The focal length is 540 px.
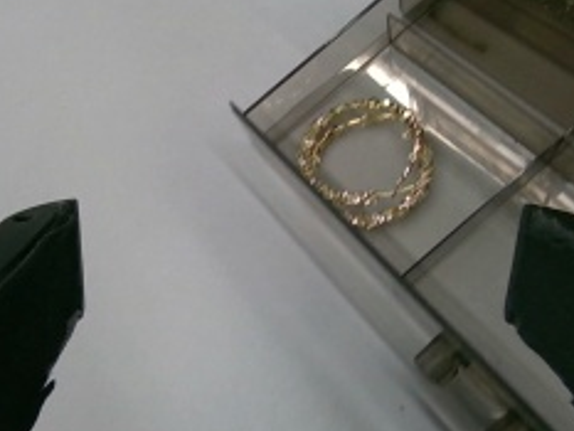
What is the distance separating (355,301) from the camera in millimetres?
177

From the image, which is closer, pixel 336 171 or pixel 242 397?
pixel 242 397

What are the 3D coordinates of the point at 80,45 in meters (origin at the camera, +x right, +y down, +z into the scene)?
(-0.098, -0.081, 0.243)

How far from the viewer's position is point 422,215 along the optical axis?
18.4 centimetres

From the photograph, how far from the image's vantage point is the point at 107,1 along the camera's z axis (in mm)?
250

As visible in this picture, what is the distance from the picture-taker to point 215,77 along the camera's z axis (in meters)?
0.221

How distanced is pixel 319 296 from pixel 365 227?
0.093 feet

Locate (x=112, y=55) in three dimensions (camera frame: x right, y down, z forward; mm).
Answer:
(-80, -74, 237)

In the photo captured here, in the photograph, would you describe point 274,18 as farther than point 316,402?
Yes

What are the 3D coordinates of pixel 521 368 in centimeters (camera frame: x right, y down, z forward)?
(6.7, 4.4, 16.2)

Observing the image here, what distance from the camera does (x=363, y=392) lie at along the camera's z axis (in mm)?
168

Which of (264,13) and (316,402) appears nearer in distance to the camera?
(316,402)

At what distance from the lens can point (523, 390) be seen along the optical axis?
0.160 metres

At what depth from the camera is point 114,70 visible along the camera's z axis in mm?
234

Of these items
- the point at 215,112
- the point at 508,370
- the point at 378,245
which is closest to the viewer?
the point at 508,370

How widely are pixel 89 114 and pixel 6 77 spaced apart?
5.8 centimetres

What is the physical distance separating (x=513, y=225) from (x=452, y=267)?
0.078 feet

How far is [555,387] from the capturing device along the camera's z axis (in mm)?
159

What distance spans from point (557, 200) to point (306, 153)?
8.3 centimetres

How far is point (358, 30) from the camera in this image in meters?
0.215

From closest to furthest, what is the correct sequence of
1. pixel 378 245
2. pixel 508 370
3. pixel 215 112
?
pixel 508 370 < pixel 378 245 < pixel 215 112

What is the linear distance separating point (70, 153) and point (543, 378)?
19.0cm

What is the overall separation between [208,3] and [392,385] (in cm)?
17.6
